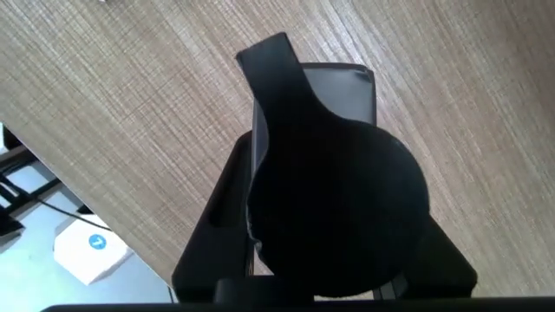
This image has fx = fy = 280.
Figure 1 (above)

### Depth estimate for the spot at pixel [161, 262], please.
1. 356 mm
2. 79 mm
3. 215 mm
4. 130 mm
3

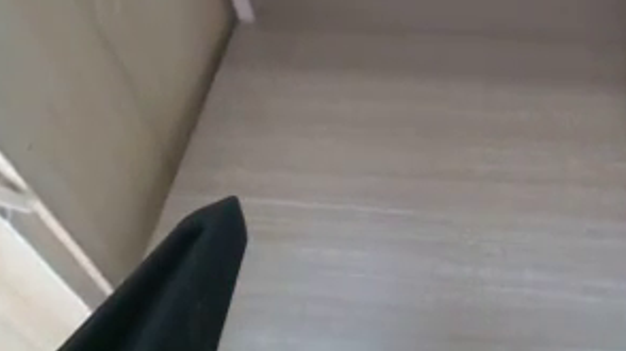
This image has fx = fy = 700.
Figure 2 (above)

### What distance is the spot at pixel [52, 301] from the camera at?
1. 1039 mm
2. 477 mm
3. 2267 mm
2

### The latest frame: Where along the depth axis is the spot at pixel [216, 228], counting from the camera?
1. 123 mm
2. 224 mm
1

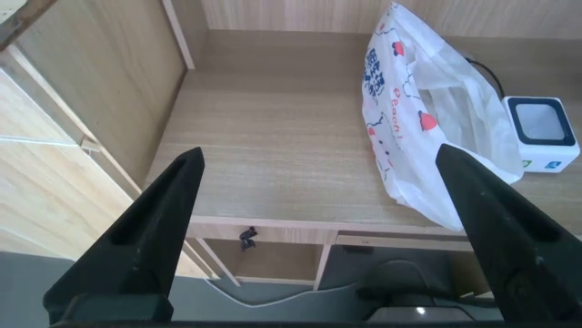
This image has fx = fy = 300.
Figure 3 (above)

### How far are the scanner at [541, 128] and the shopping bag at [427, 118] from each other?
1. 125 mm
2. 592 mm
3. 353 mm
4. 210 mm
4

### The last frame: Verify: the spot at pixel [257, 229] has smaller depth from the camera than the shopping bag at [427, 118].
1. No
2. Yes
1

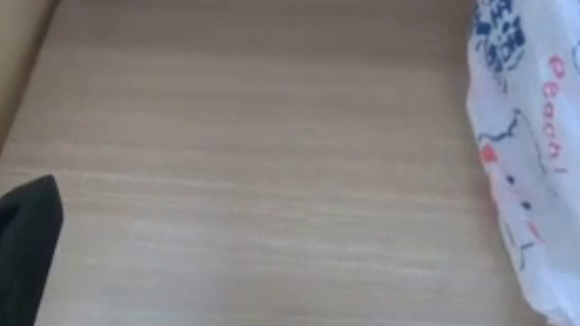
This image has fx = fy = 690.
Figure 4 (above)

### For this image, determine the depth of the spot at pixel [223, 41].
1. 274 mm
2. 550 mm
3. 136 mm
2

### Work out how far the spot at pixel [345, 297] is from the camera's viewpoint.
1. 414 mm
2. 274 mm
1

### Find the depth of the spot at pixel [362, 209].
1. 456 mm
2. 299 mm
1

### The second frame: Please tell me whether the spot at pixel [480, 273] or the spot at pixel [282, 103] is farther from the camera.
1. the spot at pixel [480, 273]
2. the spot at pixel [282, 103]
2

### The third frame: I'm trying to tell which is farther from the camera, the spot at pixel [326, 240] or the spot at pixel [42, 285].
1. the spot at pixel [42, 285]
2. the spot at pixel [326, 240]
1

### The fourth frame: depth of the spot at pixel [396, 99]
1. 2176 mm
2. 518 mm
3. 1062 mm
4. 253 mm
2

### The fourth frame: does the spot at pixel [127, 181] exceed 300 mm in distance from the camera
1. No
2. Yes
2

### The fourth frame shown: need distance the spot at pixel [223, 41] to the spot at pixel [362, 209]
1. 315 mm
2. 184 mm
2

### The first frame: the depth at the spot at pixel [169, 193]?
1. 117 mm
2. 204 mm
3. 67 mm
2

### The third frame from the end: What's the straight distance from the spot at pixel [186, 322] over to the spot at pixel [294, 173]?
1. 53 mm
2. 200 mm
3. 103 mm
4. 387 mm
4

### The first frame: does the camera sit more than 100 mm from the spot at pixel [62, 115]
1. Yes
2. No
1

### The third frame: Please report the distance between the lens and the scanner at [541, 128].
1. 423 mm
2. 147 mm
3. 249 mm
1

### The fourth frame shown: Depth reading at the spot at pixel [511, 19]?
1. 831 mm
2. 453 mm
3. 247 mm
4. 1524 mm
2

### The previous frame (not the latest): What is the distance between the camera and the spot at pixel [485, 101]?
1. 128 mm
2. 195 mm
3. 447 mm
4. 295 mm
3

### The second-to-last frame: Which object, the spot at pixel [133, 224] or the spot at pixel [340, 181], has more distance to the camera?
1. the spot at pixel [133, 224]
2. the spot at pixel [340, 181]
2

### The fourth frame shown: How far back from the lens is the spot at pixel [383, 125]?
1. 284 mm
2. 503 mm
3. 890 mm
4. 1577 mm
2

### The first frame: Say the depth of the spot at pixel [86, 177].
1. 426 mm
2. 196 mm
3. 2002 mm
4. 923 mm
2

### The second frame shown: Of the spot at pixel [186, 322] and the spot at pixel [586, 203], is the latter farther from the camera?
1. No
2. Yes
2

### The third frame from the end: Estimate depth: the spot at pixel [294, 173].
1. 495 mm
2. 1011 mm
1

